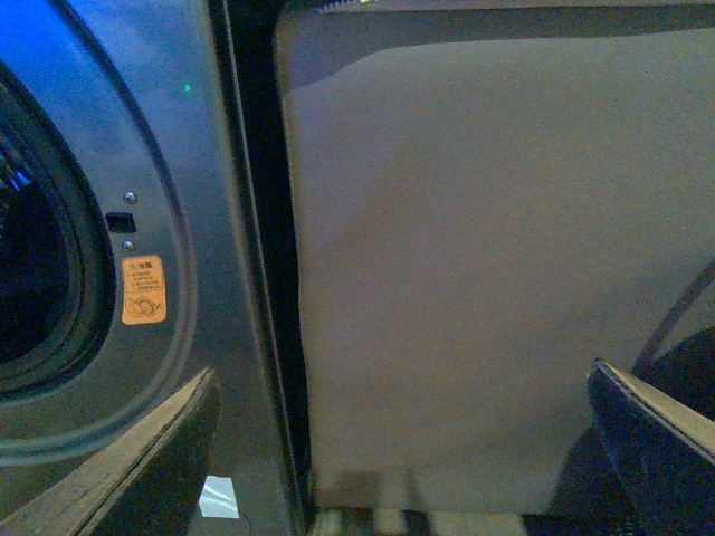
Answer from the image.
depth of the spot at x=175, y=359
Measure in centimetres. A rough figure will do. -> 34 cm
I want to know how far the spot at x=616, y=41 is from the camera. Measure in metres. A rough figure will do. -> 0.23 m
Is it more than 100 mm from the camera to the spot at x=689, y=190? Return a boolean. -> true
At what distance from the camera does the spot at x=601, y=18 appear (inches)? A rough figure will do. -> 9 in
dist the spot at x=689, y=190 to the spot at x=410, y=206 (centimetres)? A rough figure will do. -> 16 cm
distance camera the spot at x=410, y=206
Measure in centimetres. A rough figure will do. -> 28 cm
